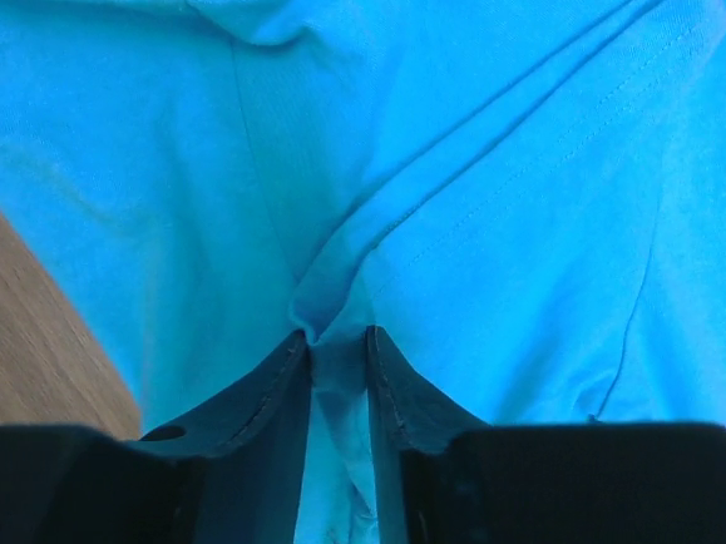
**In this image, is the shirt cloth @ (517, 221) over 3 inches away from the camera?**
yes

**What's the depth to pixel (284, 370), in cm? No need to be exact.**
It's 11 centimetres away.

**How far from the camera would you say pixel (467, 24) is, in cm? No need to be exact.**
It's about 13 centimetres away.

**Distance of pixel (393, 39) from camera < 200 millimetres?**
yes

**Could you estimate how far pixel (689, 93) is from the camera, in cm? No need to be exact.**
I'd estimate 16 centimetres.

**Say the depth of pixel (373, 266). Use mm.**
Depth: 145 millimetres.

